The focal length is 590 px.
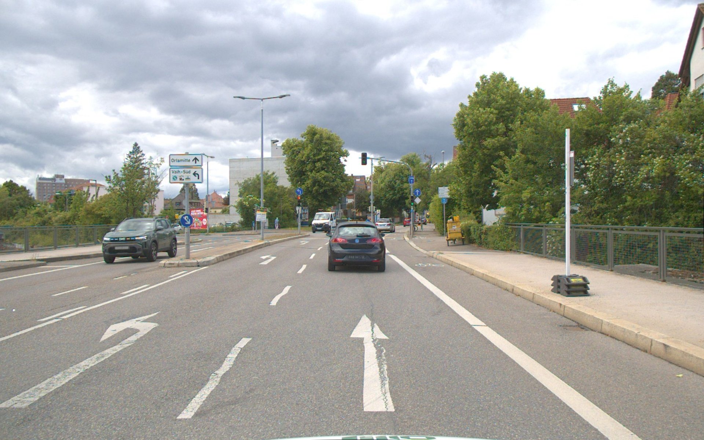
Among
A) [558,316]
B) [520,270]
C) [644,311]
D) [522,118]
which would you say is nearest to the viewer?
[644,311]

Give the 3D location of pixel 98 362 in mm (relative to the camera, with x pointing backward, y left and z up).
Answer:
(-6382, 2792, -1497)

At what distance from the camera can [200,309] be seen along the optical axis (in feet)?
33.4

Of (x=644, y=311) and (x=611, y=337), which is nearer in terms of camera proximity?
(x=611, y=337)

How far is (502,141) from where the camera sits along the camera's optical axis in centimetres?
2664

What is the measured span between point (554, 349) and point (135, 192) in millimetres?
44564

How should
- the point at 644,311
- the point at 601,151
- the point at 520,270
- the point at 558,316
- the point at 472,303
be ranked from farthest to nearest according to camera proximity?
the point at 601,151 > the point at 520,270 > the point at 472,303 > the point at 558,316 > the point at 644,311

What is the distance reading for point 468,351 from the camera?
281 inches

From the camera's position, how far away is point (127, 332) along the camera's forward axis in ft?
26.3

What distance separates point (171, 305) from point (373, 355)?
517cm

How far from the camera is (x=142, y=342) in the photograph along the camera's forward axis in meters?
7.41

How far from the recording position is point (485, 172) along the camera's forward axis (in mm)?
27851

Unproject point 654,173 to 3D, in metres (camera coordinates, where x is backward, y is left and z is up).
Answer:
(-18.92, -9.48, 1.30)

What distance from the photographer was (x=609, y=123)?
2148cm

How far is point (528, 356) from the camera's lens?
22.5 ft

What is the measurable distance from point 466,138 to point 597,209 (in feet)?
28.2

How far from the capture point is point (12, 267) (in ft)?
66.5

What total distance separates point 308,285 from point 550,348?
7634mm

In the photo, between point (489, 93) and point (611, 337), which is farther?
point (489, 93)

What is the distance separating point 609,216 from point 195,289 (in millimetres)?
14666

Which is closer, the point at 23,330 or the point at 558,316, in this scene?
the point at 23,330

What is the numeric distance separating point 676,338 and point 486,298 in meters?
5.21

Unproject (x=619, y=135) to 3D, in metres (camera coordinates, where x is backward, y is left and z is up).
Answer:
(-20.31, -8.98, 2.64)
